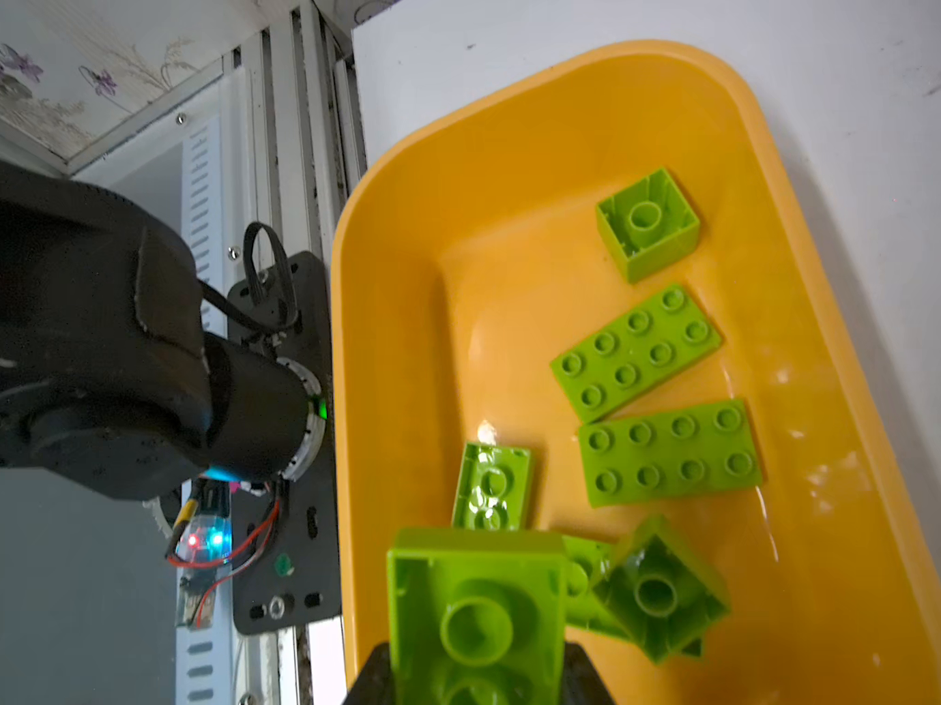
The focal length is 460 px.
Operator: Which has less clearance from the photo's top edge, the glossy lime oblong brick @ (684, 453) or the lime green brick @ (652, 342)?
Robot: the lime green brick
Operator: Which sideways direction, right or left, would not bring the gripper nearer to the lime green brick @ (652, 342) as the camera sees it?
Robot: left
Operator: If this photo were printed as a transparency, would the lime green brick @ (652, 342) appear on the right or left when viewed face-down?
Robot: left
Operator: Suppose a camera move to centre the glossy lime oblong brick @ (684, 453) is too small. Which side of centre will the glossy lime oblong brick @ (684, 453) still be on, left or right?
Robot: right
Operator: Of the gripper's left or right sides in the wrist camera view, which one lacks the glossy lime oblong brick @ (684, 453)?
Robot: left
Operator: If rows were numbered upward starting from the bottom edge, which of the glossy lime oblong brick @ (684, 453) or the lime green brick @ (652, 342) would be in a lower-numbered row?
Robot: the glossy lime oblong brick
